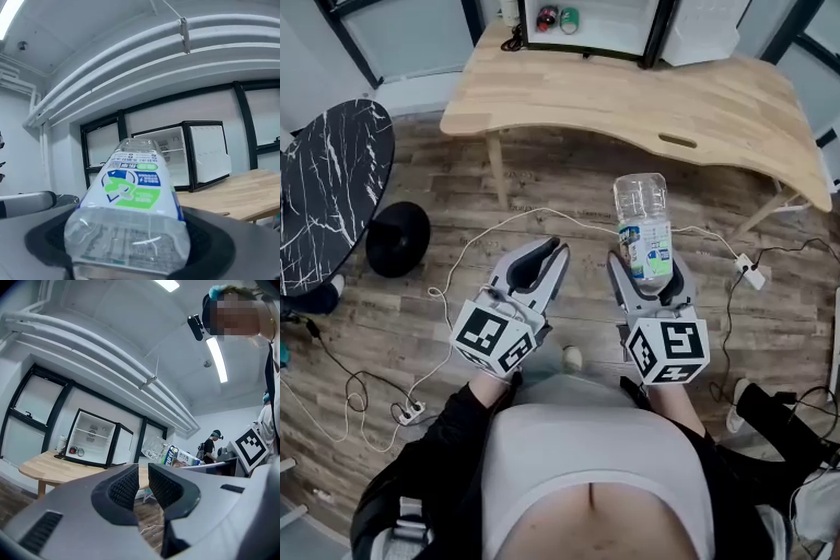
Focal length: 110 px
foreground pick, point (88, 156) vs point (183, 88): point (183, 88)
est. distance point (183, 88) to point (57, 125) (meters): 2.35
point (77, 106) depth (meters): 1.70
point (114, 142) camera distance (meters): 1.78
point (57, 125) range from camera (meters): 1.98
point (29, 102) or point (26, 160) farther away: point (29, 102)
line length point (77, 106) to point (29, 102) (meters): 1.47
